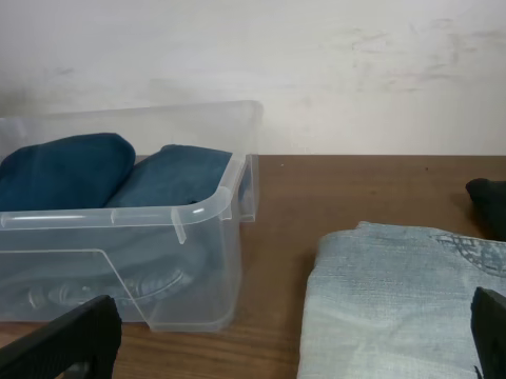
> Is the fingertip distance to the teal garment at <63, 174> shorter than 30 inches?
yes
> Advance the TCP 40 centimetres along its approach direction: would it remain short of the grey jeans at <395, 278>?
no
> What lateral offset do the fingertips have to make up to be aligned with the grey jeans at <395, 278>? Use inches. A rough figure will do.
right: 4 inches
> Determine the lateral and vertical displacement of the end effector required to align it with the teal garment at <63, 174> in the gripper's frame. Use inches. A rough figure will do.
left: 9 inches, down: 3 inches
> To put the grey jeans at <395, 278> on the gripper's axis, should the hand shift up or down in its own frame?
down
